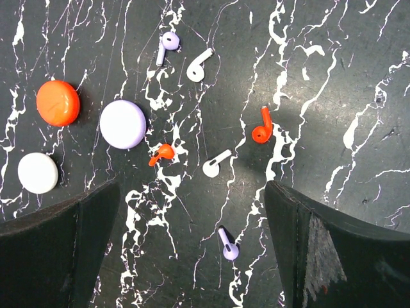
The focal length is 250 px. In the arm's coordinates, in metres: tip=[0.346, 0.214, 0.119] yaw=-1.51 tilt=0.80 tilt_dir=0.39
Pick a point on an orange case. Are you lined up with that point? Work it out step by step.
Orange case: at (57, 102)
Spot straight below the gripper: (227, 160)
Offset right in the picture ≈ -0.177 m
Offset up in the picture ≈ 0.057 m
Picture right, in the arm's axes = (cos(yaw), sin(yaw)) = (cos(-1.51), sin(-1.51)) = (0.061, -0.998)
Picture up, in the arm's axes = (-sin(yaw), cos(yaw)) = (0.998, 0.061)
Move = offset right × picture right + offset up × picture up = -0.177 × (0.061, -0.998) + 0.057 × (0.998, 0.061) = (0.046, 0.180) m
Target = tip + move = (0.346, 0.214) + (0.046, 0.180) = (0.392, 0.394) m
Distance to move = √(0.046² + 0.180²) = 0.186 m
Lined up (within 0.02 m)? 0.186 ≥ 0.02, so no
